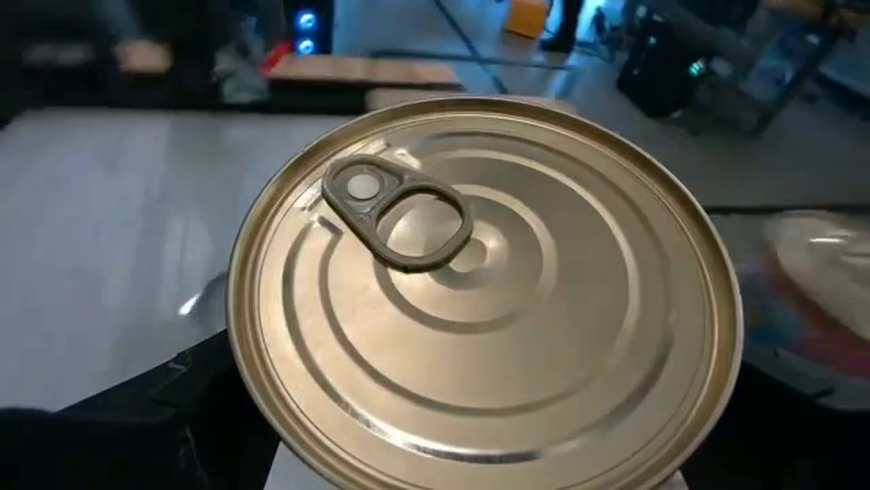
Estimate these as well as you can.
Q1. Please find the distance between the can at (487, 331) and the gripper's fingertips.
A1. Around 1.1 inches.

